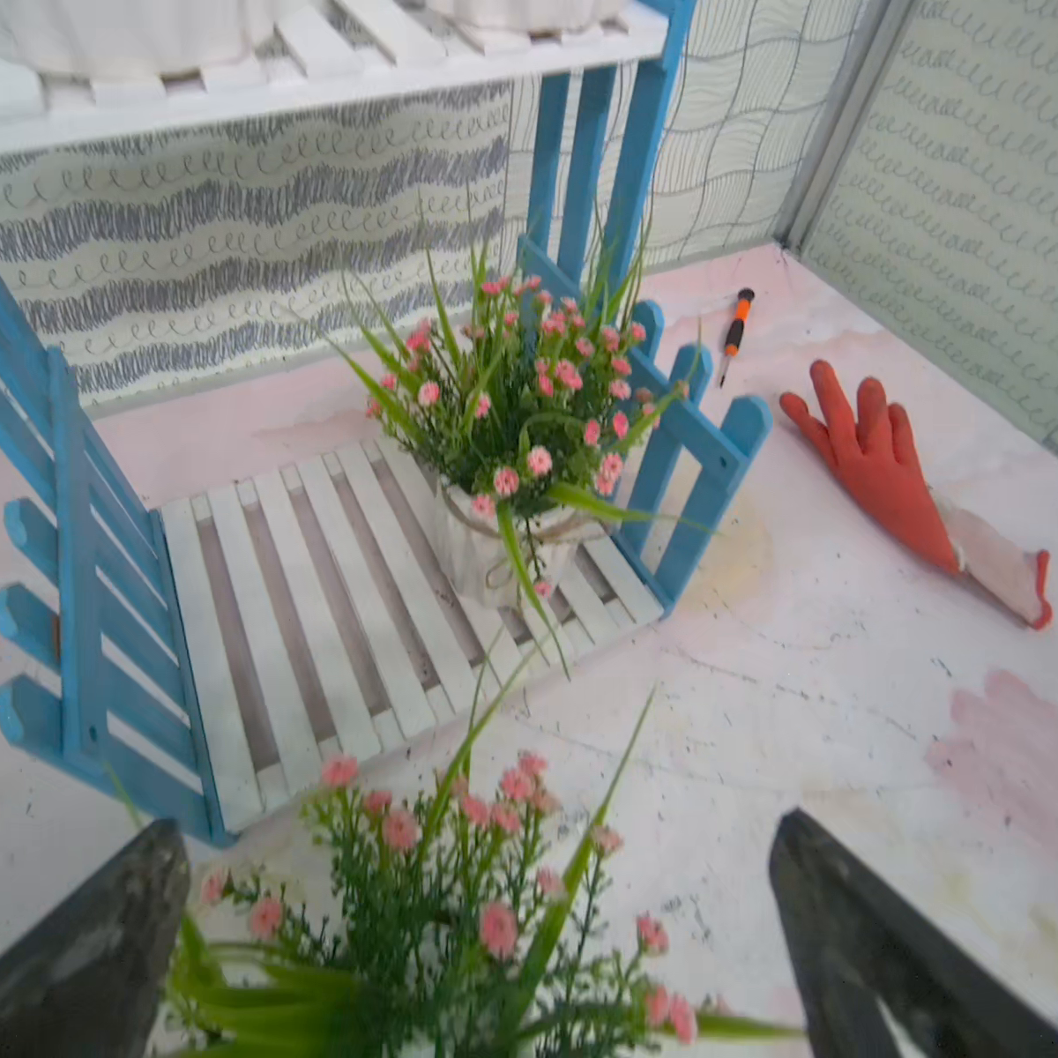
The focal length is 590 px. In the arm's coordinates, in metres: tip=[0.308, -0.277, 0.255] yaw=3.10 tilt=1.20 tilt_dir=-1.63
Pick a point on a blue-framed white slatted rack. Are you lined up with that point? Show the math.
Blue-framed white slatted rack: pixel (253, 637)
Where the gripper would land, going straight down: (462, 1001)
Gap right in the picture ≈ -0.126 m
Gap up in the picture ≈ 0.158 m
Picture right, in the arm's axes = (cos(yaw), sin(yaw)) = (cos(3.10), sin(3.10)) = (-0.999, 0.042)
Picture up, in the arm's axes = (-sin(yaw), cos(yaw)) = (-0.042, -0.999)
Move = gap right * picture right + gap up * picture up = -0.126 * (-0.999, 0.042) + 0.158 * (-0.042, -0.999) = (0.119, -0.163) m
Target = tip + move = (0.308, -0.277) + (0.119, -0.163) = (0.427, -0.440) m
Distance to move = sqrt(0.119^2 + (-0.163)^2) = 0.202 m
Lined up (within 0.02 m)? 0.202 >= 0.02, so no
